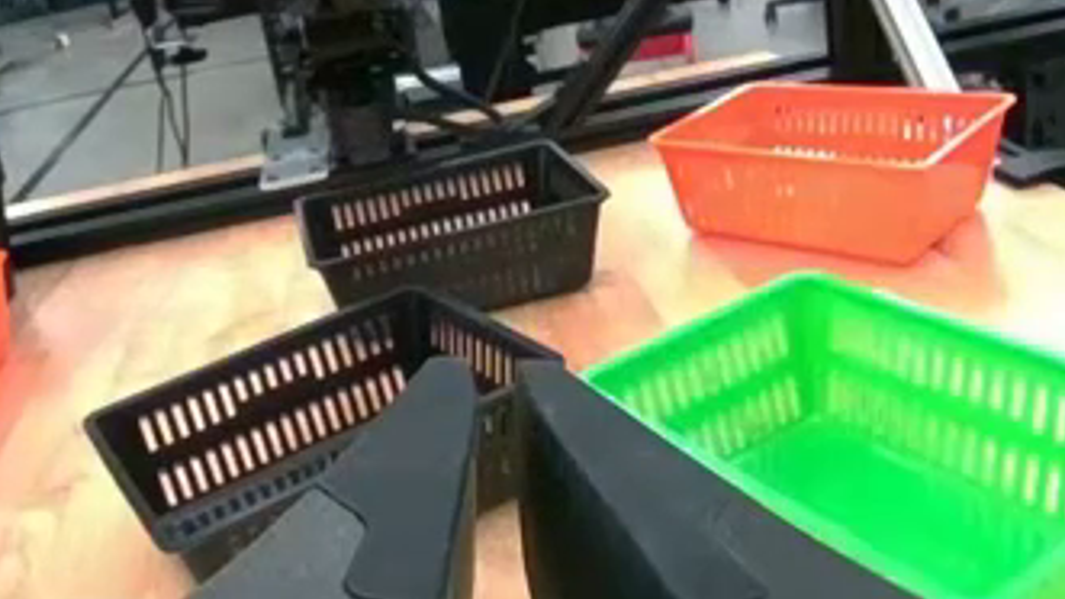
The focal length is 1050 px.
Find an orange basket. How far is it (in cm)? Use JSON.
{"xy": [815, 165], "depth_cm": 51.9}
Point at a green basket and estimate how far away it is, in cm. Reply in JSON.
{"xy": [979, 465], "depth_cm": 34.4}
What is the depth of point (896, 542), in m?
0.338
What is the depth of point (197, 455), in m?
0.429
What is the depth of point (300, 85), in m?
0.748
